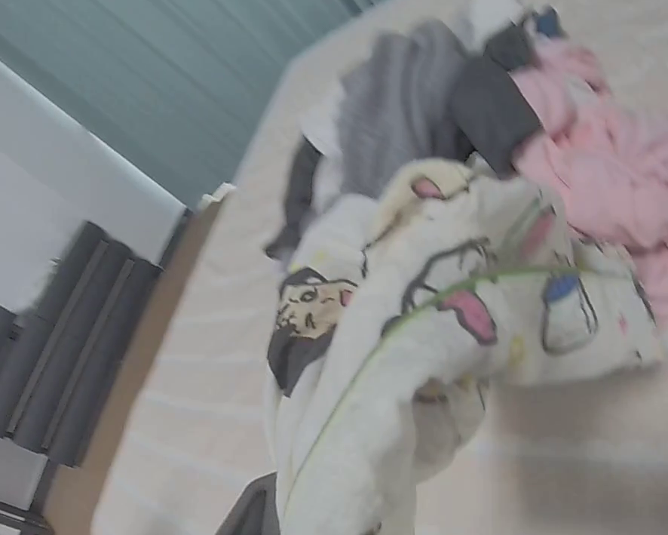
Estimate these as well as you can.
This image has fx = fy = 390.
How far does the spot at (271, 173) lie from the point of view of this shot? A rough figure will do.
81 centimeters
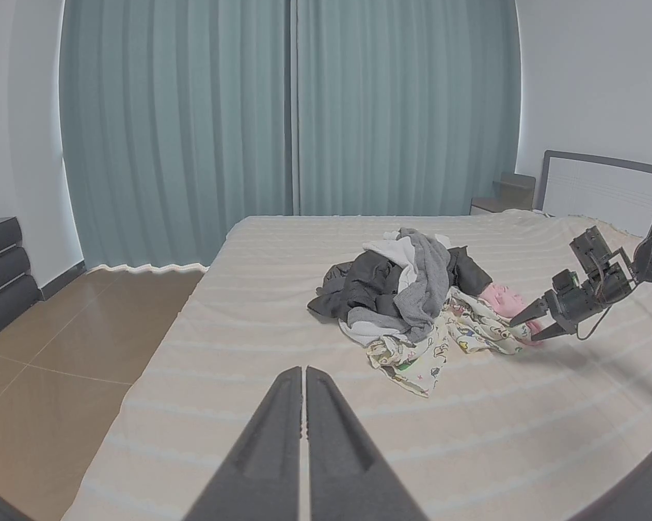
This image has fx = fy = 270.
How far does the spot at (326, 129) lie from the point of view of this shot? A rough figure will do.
147 centimeters
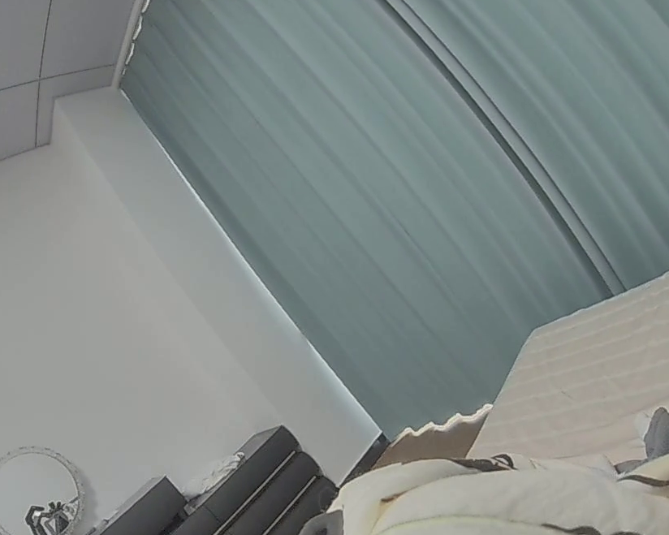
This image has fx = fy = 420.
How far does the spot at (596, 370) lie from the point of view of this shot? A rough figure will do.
87 centimeters
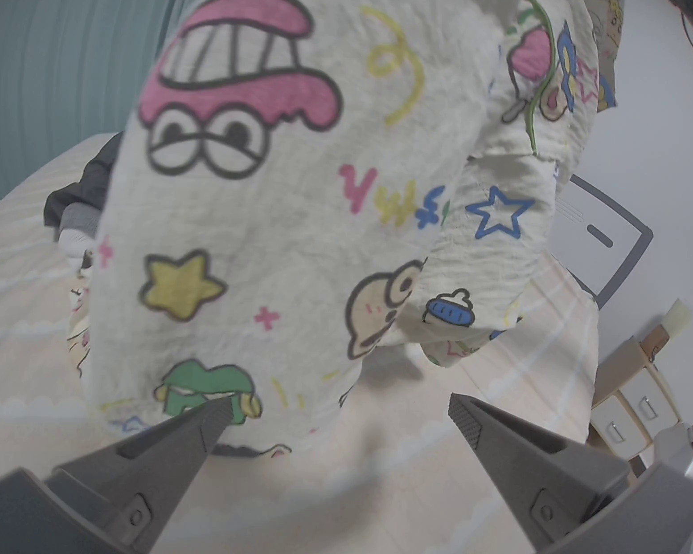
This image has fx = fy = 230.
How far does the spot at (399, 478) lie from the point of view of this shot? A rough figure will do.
12 centimeters
